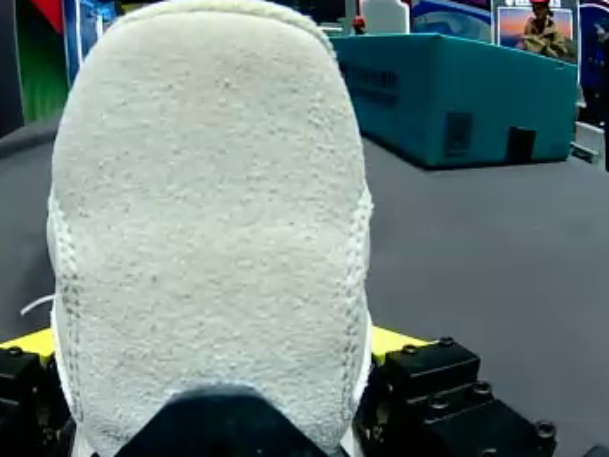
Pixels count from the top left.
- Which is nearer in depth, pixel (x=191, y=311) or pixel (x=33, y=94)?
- It's pixel (x=191, y=311).
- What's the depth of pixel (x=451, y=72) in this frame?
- Looks like 33.4 centimetres.
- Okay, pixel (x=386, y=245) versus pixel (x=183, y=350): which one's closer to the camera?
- That's pixel (x=183, y=350).
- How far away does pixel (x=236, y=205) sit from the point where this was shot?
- It's about 6.4 centimetres away.
